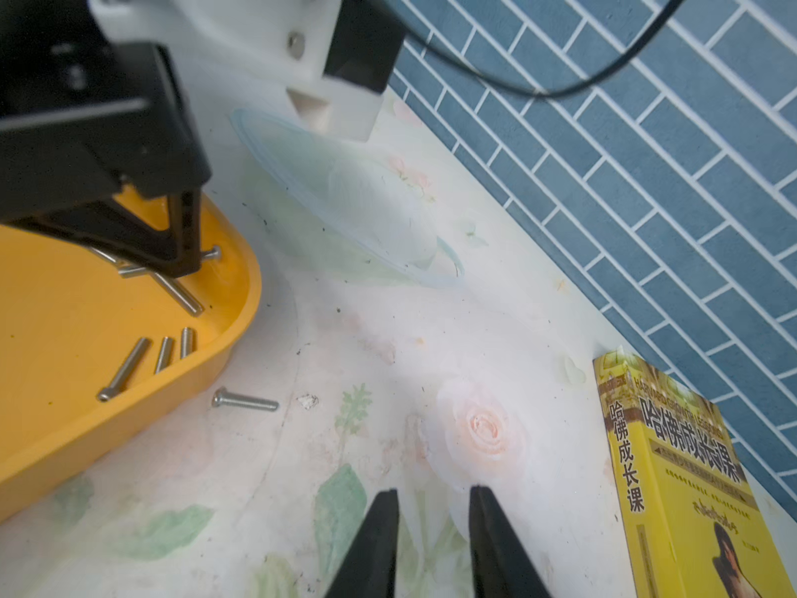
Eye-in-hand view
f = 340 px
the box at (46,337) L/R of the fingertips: left
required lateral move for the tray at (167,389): left
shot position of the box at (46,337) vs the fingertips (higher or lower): higher
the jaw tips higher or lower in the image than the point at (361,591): higher
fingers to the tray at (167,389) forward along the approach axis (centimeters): 4.8
